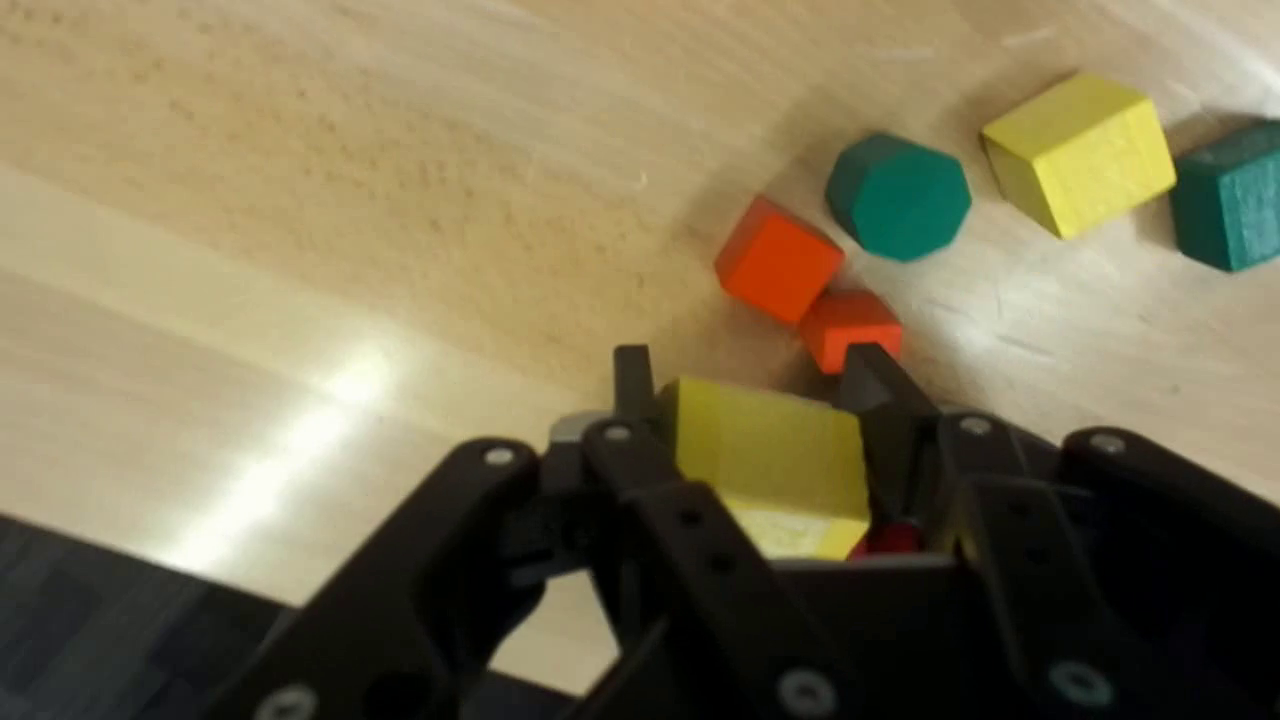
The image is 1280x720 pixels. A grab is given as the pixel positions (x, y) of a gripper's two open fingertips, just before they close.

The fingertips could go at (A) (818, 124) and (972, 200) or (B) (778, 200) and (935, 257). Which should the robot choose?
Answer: A

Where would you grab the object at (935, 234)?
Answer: [[813, 280], [947, 71]]

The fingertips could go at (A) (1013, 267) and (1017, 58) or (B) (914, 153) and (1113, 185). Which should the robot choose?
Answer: A

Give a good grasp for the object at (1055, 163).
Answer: [[960, 216], [1168, 88]]

